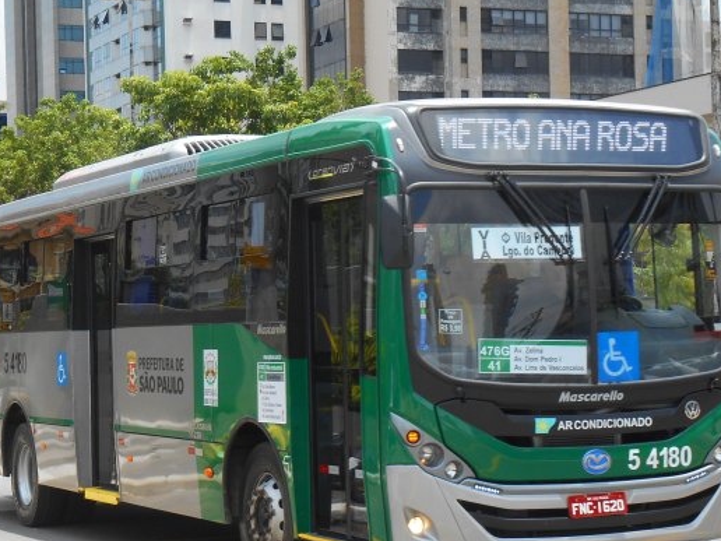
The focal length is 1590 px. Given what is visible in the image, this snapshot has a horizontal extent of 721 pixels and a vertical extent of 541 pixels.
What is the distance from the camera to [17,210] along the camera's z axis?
1559 cm

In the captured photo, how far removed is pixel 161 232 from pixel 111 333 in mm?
1487

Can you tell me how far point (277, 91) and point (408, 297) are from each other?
36.3 m

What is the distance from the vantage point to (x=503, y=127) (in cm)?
951

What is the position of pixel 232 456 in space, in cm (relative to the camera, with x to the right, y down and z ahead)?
(-90, 131, 1113)

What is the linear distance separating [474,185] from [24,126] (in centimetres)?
4521

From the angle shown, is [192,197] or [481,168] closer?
[481,168]

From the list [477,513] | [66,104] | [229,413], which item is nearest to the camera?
[477,513]

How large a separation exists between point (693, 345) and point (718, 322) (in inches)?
10.1

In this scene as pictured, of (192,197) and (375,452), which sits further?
(192,197)

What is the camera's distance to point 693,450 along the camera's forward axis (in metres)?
9.52

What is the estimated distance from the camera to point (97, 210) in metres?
13.7

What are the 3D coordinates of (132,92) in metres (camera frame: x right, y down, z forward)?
(-6.18, -4.80, 42.98)

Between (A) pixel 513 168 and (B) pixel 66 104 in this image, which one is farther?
(B) pixel 66 104

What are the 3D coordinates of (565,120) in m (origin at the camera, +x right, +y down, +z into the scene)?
(1.24, -0.91, 9.65)

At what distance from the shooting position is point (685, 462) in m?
9.48

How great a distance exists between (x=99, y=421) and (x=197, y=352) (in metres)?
2.50

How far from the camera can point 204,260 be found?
37.9ft

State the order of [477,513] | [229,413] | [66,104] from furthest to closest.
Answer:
[66,104]
[229,413]
[477,513]

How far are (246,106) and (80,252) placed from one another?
2954 centimetres

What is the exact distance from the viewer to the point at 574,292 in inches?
367

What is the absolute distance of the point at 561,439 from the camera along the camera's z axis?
9.17 metres

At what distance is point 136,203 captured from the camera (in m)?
12.9
